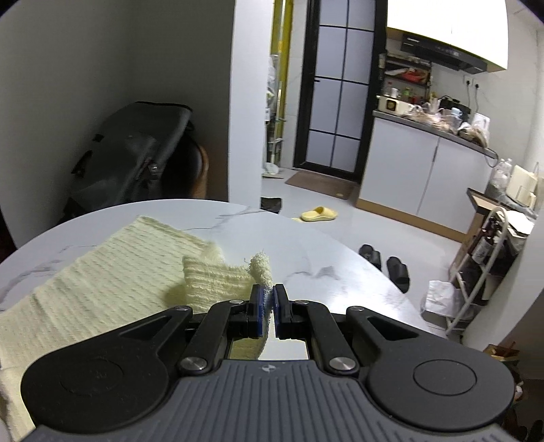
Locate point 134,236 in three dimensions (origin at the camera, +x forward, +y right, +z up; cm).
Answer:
(29.6, -17.9, -0.7)

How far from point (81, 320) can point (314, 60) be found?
7.996 ft

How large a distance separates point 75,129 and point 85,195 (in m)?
0.269

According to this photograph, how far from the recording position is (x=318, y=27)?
1715 mm

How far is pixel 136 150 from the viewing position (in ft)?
1.927

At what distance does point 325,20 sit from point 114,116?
2088 mm

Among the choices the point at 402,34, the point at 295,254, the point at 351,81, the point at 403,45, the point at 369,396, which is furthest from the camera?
the point at 351,81

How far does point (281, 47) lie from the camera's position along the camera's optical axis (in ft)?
5.844

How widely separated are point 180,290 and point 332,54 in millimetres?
2368

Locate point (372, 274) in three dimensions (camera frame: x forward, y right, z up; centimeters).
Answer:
(27.1, 11.7, -5.0)

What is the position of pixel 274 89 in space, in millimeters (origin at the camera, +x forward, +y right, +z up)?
(1975, 35, 1248)

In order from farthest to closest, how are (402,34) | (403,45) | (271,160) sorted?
1. (271,160)
2. (403,45)
3. (402,34)

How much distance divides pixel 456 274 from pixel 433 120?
106.0 cm

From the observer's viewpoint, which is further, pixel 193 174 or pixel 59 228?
pixel 193 174

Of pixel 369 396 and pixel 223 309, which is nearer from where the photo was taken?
pixel 369 396

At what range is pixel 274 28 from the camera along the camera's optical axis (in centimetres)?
163.7

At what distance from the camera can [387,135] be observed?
1517mm

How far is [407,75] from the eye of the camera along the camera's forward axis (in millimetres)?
1533

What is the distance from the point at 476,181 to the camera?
132.7cm

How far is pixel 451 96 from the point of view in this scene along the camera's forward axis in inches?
57.47

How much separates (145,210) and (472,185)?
1.944 m

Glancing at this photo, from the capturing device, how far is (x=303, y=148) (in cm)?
240.8

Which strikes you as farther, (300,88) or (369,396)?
(300,88)
